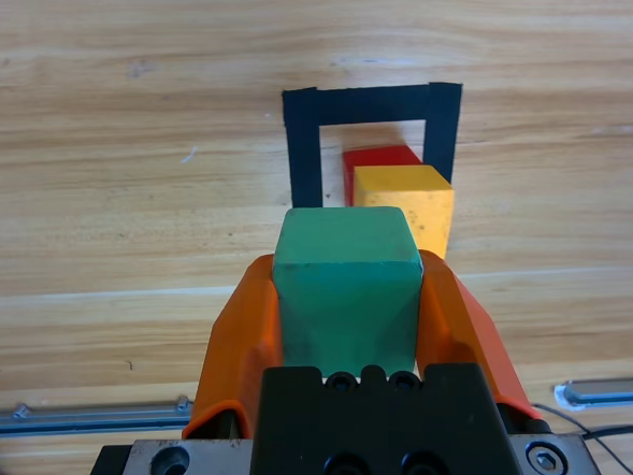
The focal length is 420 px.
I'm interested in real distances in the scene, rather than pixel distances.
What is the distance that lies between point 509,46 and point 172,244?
9.28 inches

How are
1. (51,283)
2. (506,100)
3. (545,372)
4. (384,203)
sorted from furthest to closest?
(545,372) → (51,283) → (506,100) → (384,203)

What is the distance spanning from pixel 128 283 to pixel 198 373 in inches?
3.75

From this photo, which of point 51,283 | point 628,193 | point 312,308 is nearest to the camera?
point 312,308

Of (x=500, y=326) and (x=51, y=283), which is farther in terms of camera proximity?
(x=500, y=326)

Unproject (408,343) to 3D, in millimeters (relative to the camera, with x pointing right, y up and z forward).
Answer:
(27, -31, 124)

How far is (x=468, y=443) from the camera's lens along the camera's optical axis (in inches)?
2.48

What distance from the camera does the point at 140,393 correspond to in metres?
0.35

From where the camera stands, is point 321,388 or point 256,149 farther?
point 256,149

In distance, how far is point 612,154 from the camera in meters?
0.26

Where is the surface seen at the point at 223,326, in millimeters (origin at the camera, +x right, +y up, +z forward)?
(-23, -22, 103)

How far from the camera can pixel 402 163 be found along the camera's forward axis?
234 millimetres

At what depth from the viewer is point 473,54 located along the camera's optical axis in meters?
0.23

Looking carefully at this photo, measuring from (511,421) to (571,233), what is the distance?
249 mm

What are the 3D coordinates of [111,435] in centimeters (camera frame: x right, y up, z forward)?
(-18.2, -17.6, 37.0)

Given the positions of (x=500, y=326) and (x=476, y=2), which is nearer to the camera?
(x=476, y=2)

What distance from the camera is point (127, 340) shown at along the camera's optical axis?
31.9 centimetres

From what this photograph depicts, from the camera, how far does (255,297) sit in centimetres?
11.1

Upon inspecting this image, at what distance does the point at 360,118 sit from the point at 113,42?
140 millimetres

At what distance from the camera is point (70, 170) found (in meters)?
0.26

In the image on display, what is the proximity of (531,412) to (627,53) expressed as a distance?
9.57 inches

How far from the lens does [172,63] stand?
232 millimetres

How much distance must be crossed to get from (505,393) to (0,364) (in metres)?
0.38
